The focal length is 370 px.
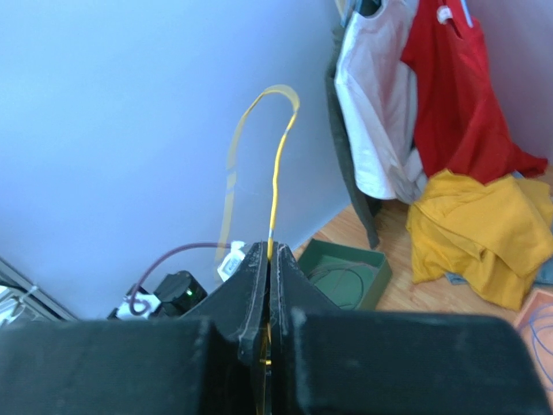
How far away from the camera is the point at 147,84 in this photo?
75.9 centimetres

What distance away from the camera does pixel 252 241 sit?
1.00 metres

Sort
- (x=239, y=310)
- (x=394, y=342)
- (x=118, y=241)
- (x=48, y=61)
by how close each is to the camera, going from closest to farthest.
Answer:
(x=394, y=342)
(x=239, y=310)
(x=48, y=61)
(x=118, y=241)

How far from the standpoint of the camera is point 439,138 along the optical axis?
0.88 meters

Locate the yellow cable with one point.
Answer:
[274, 185]

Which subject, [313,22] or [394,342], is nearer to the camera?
[394,342]

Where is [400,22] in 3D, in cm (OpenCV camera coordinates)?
(26.9, -40.1, 80.5)

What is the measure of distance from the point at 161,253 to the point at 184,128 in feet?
1.00

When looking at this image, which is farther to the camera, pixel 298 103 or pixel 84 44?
pixel 298 103

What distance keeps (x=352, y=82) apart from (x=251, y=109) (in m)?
0.31

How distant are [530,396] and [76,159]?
2.758 ft

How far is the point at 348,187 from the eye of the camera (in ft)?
2.50

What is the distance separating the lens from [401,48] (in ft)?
2.79

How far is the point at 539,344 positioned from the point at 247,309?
26.34 inches

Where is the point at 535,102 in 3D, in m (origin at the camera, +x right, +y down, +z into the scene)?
(0.527, -0.213, 0.761)

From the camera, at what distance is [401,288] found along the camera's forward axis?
762 millimetres

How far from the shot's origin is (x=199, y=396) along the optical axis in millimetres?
36

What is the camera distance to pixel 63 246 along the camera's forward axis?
784mm
